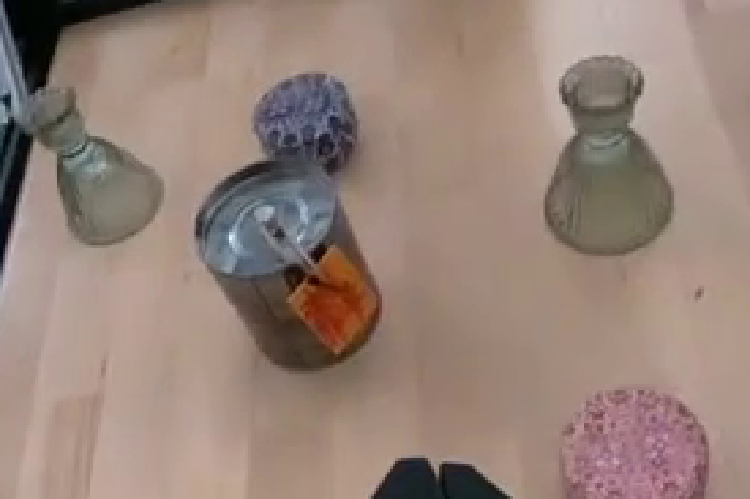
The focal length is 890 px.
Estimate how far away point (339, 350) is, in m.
0.455
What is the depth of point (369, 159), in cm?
56.3
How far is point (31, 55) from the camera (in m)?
0.716
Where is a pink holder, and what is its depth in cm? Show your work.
Position in the image: (636, 462)
Opposite edges: (563, 464), (707, 464)
Apparent size = 707 - 563 = 144 px
Actual size: about 5.9 cm
Distance = focal length * actual size / apparent size = 890 * 5.9 / 144 = 36.5 cm
